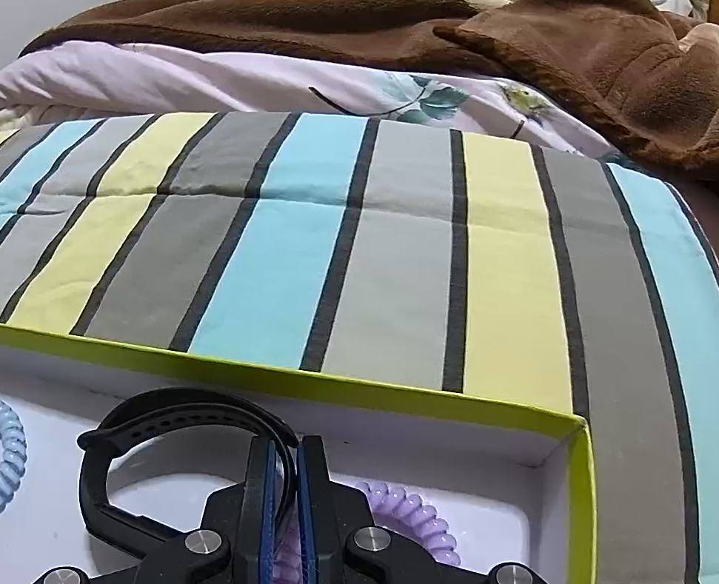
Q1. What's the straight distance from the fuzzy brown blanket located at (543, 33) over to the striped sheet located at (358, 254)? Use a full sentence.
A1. The segment joining the fuzzy brown blanket located at (543, 33) and the striped sheet located at (358, 254) has a length of 17.5 inches.

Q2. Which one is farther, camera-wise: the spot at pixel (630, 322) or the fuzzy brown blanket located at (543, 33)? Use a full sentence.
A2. In this photo, of the spot at pixel (630, 322) and the fuzzy brown blanket located at (543, 33), the more distant one is the fuzzy brown blanket located at (543, 33).

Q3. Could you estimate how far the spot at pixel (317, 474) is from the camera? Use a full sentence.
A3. The estimated depth of the spot at pixel (317, 474) from the camera is 3.7 inches.

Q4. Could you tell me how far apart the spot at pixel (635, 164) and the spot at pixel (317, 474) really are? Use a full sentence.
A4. A straight line from the spot at pixel (635, 164) to the spot at pixel (317, 474) would be 15.4 inches long.

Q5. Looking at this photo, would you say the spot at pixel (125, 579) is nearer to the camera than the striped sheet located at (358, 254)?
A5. Yes.

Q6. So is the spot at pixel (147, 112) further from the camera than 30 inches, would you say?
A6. No.

